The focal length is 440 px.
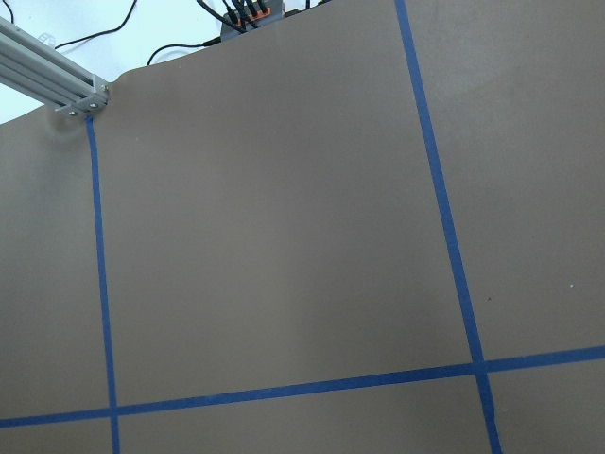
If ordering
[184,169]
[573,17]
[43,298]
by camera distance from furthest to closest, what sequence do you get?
1. [43,298]
2. [184,169]
3. [573,17]

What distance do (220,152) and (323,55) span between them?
15.7cm

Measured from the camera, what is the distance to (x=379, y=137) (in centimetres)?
44.3

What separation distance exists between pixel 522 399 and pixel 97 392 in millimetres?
446

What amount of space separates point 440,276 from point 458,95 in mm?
177

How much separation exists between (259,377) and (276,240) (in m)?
0.141

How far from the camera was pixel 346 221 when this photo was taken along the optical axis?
0.441m

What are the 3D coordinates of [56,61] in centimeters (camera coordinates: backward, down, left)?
(-47.5, -17.9, 27.0)

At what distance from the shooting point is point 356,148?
1.473ft

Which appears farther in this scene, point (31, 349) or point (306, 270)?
point (31, 349)

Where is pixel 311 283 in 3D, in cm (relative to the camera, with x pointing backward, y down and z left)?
(-44.3, 5.9, -0.9)

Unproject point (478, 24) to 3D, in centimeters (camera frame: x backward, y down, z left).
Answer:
(-42.9, -19.8, -17.3)

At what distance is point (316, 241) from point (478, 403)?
0.209 meters

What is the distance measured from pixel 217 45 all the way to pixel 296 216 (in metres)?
0.233

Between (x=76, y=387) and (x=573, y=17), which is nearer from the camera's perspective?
(x=573, y=17)

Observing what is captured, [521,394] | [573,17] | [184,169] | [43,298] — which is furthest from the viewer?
[43,298]

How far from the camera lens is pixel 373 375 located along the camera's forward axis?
1.350 feet

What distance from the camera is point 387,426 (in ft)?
1.317

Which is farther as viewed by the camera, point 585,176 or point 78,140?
point 78,140

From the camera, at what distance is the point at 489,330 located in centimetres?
38.7

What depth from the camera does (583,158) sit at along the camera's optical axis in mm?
383

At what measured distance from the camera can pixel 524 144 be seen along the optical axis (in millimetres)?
400

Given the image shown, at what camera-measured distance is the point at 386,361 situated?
16.15 inches
